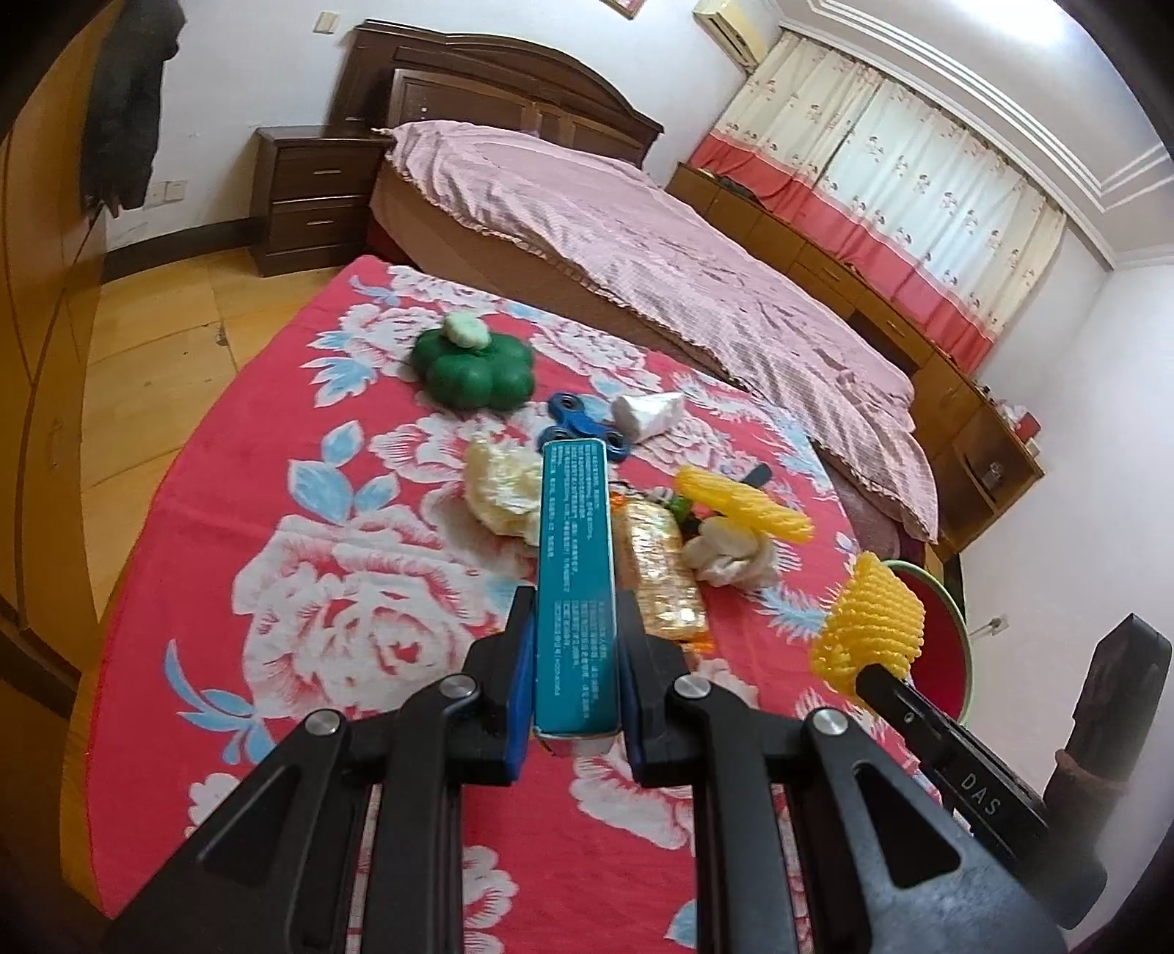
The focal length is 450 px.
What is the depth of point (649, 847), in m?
0.156
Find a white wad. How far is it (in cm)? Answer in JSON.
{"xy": [647, 412], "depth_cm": 34.4}
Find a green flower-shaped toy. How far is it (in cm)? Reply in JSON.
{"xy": [473, 367], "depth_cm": 28.9}
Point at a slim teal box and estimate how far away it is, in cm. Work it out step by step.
Position in the image: (574, 586)
Endpoints: (537, 587), (615, 585)
Span in pixels = √((615 - 537)² + (587 - 585)²) = 78 px
Actual span ≈ 1.8 cm
Distance from the camera = focal length · actual span / span in pixels = 450 · 1.8 / 78 = 10.4 cm
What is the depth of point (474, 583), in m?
0.219
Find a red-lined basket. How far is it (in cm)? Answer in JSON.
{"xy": [946, 607], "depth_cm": 44.9}
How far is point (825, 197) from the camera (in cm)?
243.4
